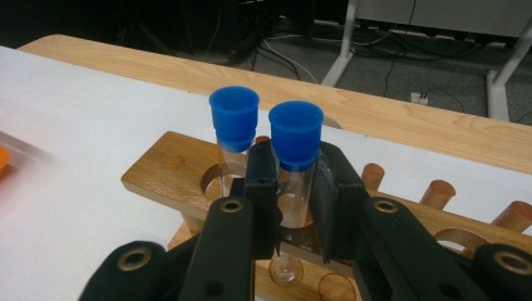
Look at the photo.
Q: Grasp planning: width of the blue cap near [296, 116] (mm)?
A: 12 millimetres
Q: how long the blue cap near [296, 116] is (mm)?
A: 19 millimetres
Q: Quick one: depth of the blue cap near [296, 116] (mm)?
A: 70 millimetres
